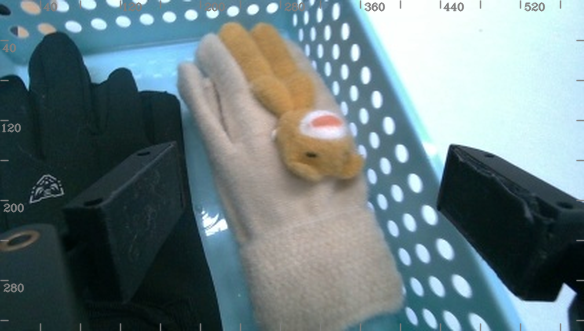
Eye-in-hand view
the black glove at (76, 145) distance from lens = 159 millimeters
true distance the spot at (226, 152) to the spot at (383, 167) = 82 millimeters
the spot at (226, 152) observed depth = 157 millimeters
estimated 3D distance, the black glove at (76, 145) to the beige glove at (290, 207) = 119 millimeters
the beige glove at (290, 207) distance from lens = 148 millimeters
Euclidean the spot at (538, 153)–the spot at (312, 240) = 226 millimeters
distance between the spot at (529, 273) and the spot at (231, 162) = 125 millimeters
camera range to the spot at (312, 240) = 141 millimeters
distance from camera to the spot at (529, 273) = 67 millimeters
